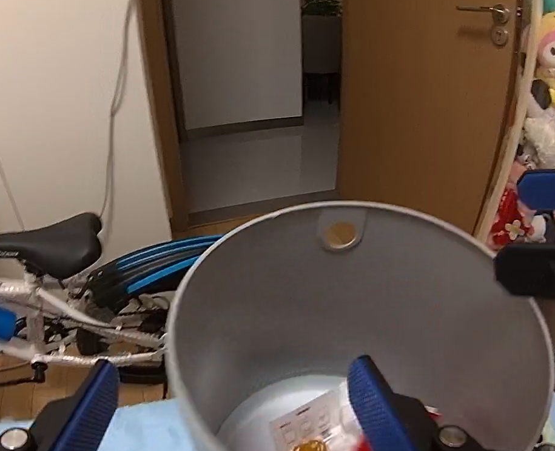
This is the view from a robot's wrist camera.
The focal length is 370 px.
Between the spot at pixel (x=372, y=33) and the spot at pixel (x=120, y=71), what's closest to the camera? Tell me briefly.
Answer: The spot at pixel (x=120, y=71).
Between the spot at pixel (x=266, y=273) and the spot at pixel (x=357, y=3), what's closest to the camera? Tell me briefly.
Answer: The spot at pixel (x=266, y=273).
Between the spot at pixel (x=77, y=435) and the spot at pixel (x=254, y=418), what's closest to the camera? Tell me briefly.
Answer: The spot at pixel (x=77, y=435).
